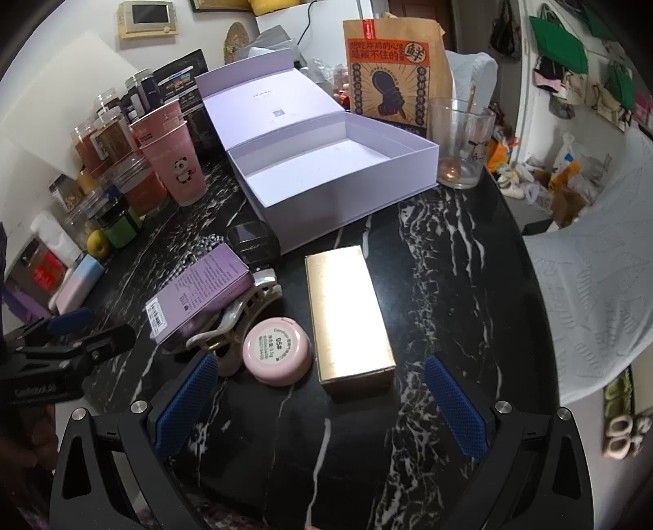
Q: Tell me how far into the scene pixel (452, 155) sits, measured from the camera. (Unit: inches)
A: 9.7 in
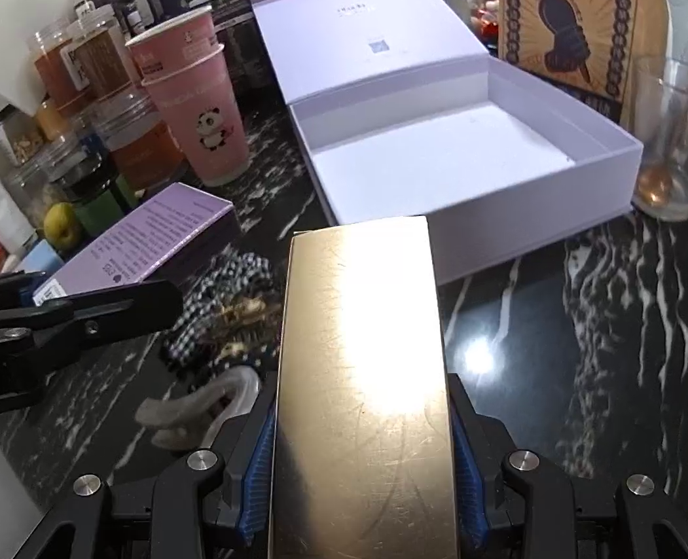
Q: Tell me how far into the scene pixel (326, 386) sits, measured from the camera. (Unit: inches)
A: 3.9 in
